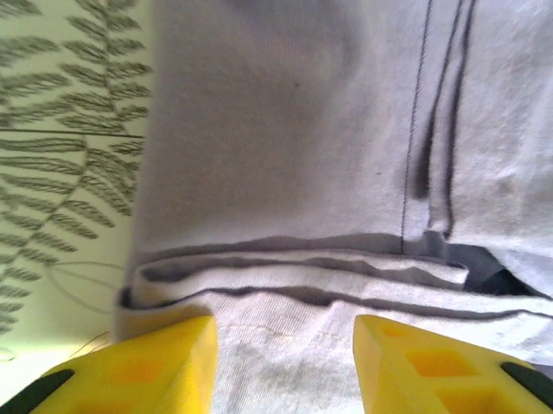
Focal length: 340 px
From the camera's point of view, is point (x=143, y=59) or the purple t-shirt at (x=285, y=172) farther away?
That's the purple t-shirt at (x=285, y=172).
What is the distance between point (x=376, y=364) and the purple t-shirt at (x=285, y=172), measured point to point?
approx 5.0 centimetres
How far does the camera sit from point (x=376, y=364)?
Estimated at 7.4 centimetres.
I'd like to know which is nearer the camera: point (x=523, y=145) or point (x=171, y=336).
Point (x=171, y=336) is closer to the camera.
From the camera's point of view, which is nearer: point (x=79, y=34) or point (x=305, y=219)?
I'd say point (x=79, y=34).
